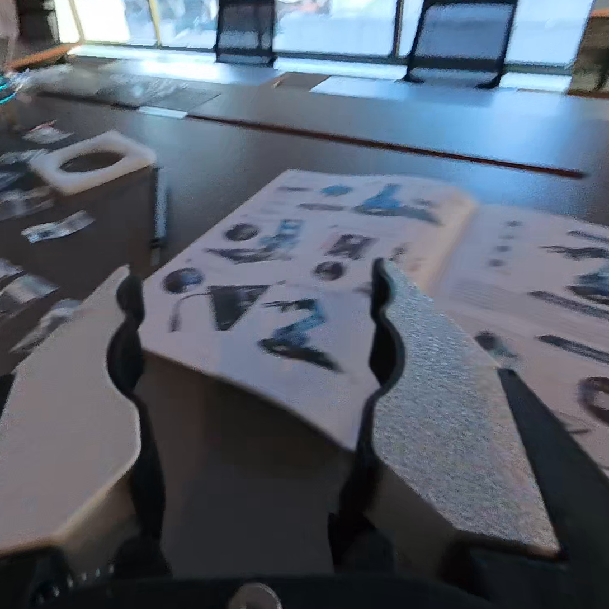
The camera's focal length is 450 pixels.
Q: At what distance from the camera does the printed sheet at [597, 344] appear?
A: 11.6 in
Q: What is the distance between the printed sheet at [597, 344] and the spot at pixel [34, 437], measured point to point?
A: 12.4 in
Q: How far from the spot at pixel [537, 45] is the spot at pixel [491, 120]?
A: 123.0 in
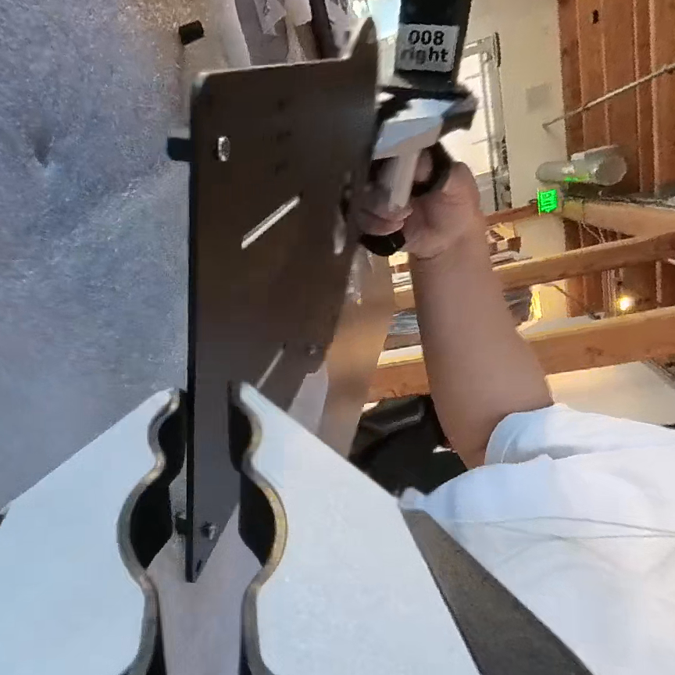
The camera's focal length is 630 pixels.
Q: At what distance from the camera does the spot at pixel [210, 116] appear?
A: 5.1 in
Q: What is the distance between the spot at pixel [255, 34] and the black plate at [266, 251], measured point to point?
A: 10.6 in
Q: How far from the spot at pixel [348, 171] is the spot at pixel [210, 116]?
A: 5.9 in
